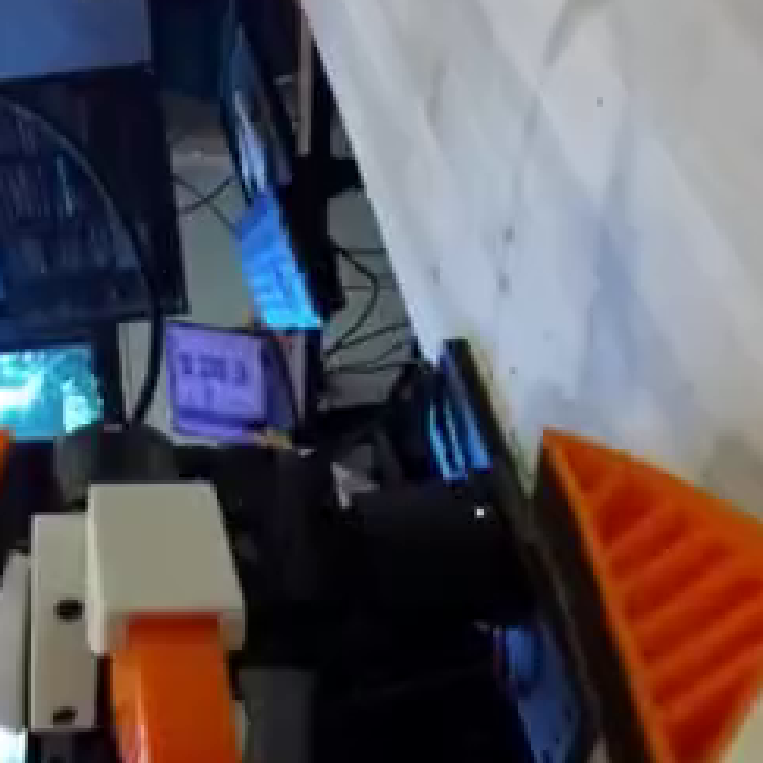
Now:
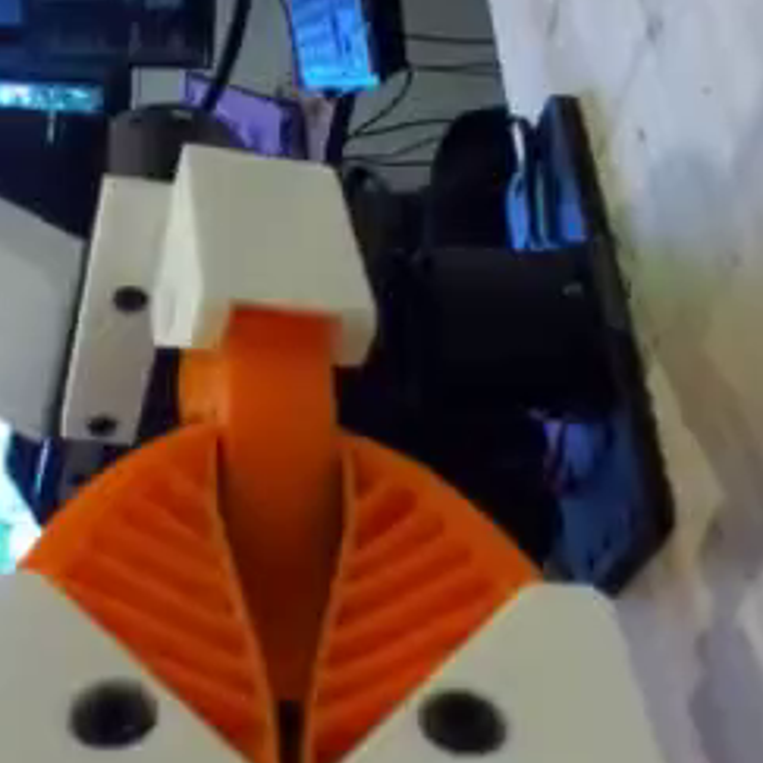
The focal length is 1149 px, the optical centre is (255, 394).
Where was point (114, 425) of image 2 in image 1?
[74, 714]
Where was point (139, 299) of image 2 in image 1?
[75, 609]
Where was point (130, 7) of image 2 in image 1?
[104, 272]
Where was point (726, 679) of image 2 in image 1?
out of view
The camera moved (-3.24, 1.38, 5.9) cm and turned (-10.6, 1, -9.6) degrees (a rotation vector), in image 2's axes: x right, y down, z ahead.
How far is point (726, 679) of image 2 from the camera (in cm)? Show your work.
Same point in image 1: out of view, so can't triangulate
Depth ≈ 33.7 cm
